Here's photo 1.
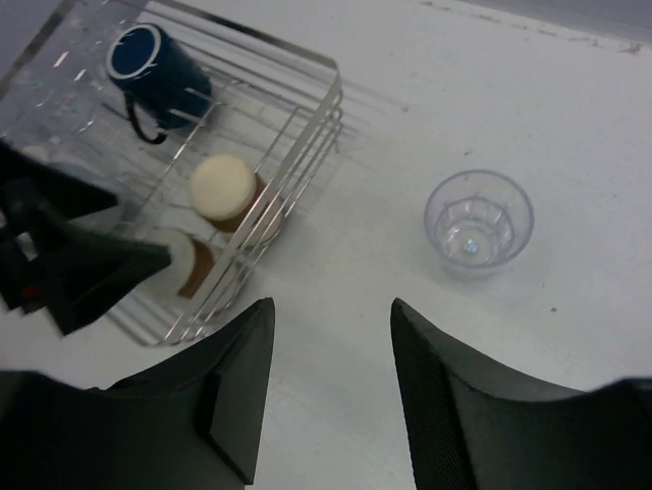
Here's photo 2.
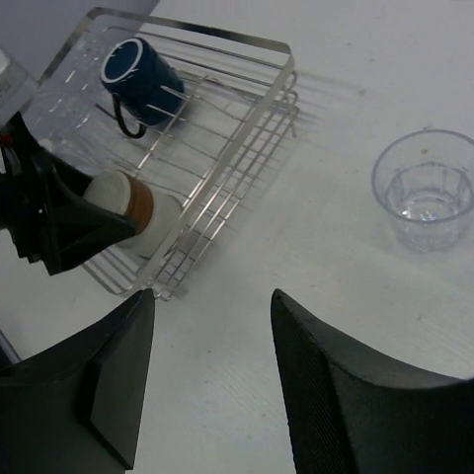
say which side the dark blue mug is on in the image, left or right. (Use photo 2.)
Left
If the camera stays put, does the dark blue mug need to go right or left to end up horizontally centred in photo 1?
Right
